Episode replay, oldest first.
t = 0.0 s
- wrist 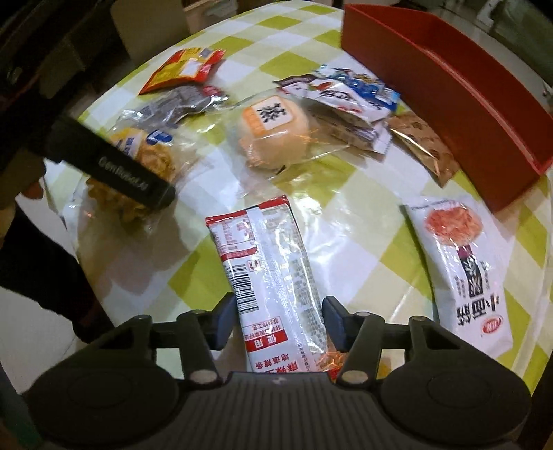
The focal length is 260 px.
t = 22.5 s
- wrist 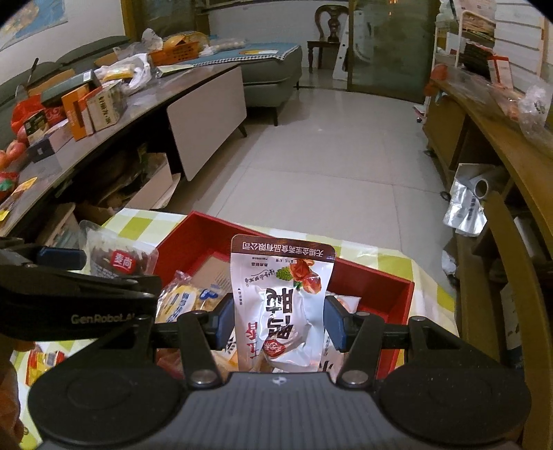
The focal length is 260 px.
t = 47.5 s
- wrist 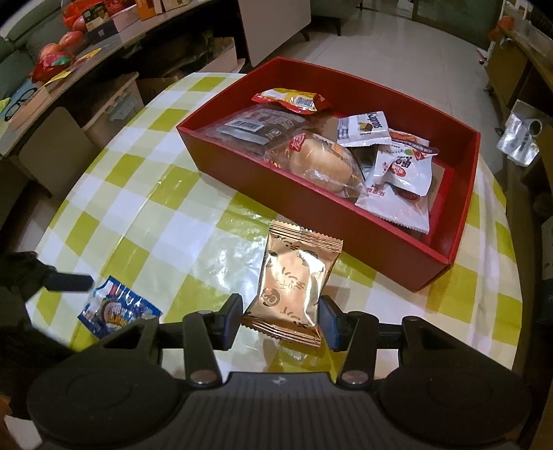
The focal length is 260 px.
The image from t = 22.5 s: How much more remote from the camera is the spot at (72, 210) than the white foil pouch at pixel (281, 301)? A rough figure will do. 0.29 m
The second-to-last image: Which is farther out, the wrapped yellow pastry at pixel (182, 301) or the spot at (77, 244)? the spot at (77, 244)
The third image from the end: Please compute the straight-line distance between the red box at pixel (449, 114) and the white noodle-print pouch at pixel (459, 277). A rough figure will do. 0.15 m
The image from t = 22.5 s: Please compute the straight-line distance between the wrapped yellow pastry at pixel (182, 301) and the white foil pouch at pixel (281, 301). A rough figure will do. 0.18 m
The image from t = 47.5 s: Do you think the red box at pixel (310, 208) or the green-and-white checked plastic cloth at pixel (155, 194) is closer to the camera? the red box
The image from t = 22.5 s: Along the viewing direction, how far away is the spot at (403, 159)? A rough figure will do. 1.05 m
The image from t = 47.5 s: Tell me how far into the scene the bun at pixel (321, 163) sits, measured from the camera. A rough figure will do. 0.20 m
